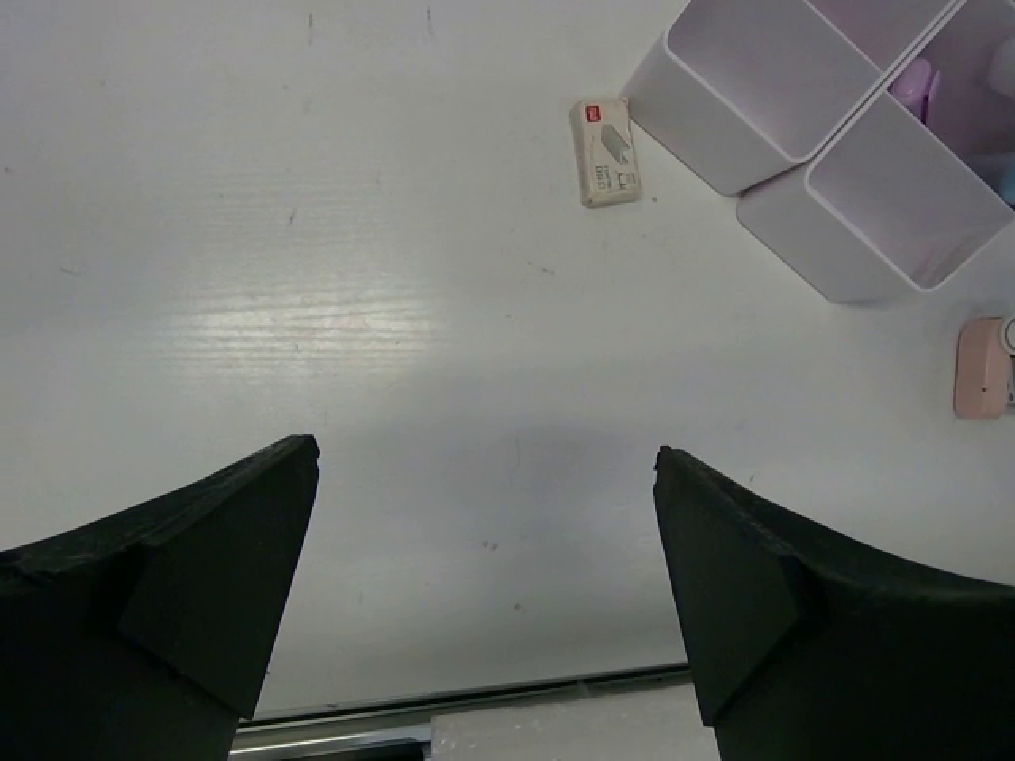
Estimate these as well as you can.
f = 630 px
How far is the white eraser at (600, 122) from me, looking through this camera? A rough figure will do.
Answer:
34 centimetres
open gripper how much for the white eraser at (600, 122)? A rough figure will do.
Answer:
3 centimetres
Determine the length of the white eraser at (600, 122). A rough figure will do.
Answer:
6 centimetres
